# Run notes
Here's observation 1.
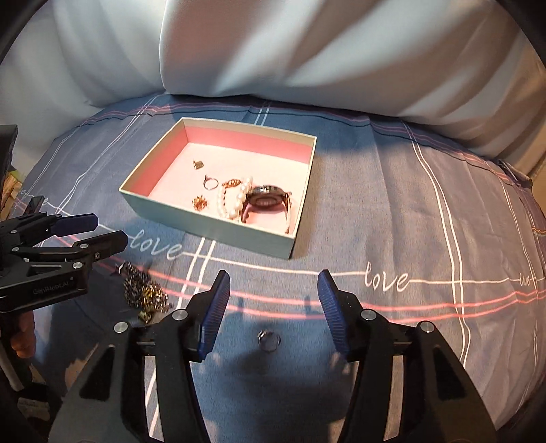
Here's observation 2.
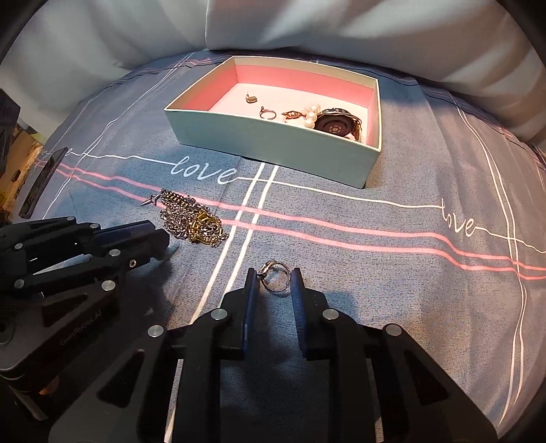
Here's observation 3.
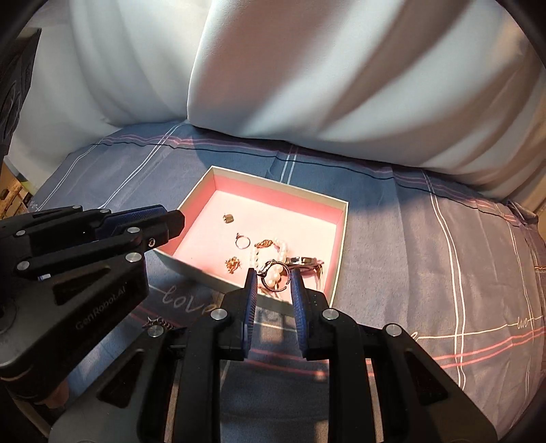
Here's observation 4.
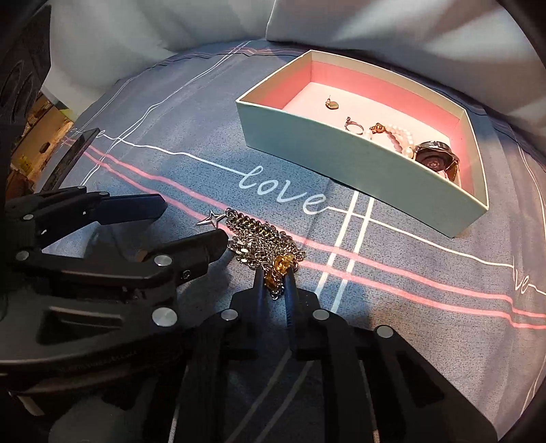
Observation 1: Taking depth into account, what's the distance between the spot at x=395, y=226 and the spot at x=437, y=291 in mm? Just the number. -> 97
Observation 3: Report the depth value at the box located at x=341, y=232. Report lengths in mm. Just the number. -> 239
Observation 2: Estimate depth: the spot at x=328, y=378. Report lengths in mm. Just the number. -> 96
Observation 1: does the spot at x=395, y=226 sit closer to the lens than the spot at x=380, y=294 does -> No.
